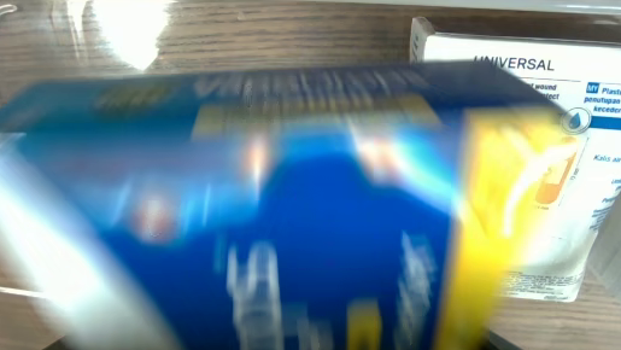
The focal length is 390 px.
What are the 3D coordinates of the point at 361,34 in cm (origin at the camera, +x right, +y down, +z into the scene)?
(2.1, -5.9, 16.6)

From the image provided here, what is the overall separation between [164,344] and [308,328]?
24 millimetres

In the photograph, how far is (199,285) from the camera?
60mm

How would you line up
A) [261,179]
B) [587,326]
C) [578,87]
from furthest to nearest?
[587,326] > [578,87] > [261,179]

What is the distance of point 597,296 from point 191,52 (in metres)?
0.248

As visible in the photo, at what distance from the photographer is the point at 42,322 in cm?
27.4

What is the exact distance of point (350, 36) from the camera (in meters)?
0.167

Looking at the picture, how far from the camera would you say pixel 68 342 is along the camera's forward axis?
6.7cm

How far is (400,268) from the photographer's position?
0.062 meters

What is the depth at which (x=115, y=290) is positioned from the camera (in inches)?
2.37

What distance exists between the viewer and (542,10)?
0.157 m

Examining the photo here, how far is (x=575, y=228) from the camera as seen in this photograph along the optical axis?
14.0 centimetres

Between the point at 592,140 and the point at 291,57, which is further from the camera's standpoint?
the point at 291,57

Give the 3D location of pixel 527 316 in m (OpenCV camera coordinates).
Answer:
(0.126, 0.082, 0.229)

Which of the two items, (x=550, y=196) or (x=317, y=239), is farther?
(x=550, y=196)

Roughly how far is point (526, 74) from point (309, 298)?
99 mm

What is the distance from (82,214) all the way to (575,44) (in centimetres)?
13.2

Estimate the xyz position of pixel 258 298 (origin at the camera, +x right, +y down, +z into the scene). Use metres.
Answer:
(-0.008, 0.020, 0.061)

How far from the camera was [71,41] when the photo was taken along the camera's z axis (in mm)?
178

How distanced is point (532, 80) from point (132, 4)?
158 millimetres

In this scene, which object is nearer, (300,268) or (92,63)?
(300,268)

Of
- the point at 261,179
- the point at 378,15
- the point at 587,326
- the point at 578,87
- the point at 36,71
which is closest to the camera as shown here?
the point at 261,179
